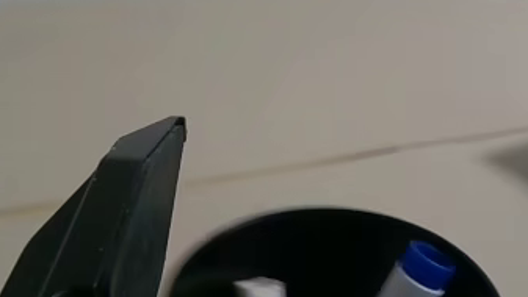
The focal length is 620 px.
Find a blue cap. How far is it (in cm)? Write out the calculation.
Location: (425, 264)
Edge pixels: (406, 251), (449, 280)
Size in pixels = √((449 - 406)² + (280 - 251)²) = 52 px
Physical size ≈ 1.3 cm
Distance from the camera = focal length · physical size / size in pixels = 620 · 1.3 / 52 = 15.5 cm
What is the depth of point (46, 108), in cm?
51.5
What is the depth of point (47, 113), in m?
0.509
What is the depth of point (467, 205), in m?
0.403
